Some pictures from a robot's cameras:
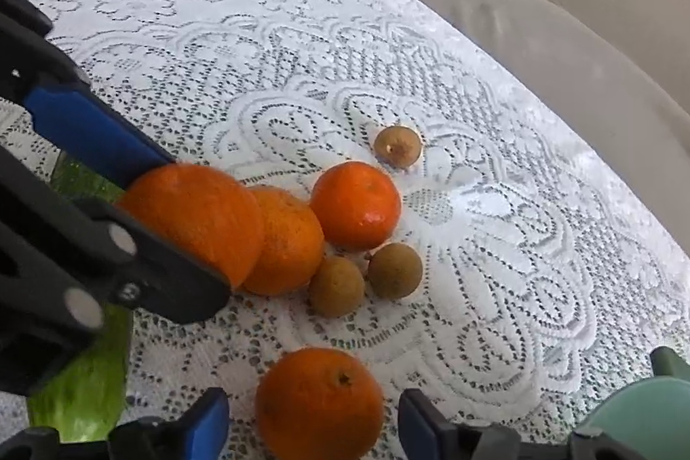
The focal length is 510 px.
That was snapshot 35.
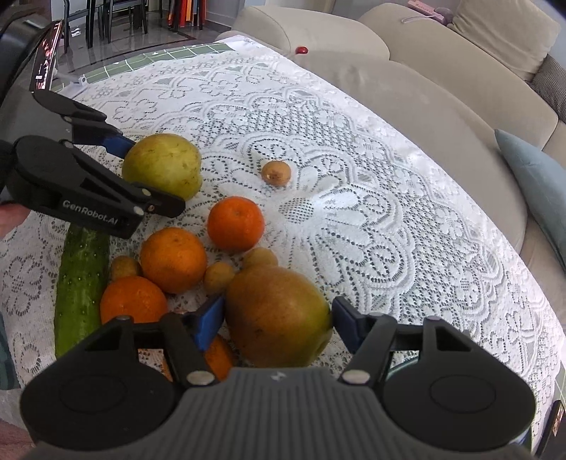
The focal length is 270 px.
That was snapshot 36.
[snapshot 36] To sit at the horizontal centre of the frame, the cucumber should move right.
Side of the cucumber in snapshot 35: left.
